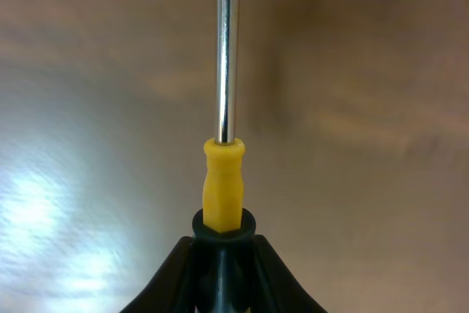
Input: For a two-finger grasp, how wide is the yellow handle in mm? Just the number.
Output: 11
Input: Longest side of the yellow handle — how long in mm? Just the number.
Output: 26
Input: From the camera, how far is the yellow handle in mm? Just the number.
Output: 81
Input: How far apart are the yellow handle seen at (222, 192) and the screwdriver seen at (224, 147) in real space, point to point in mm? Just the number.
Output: 13
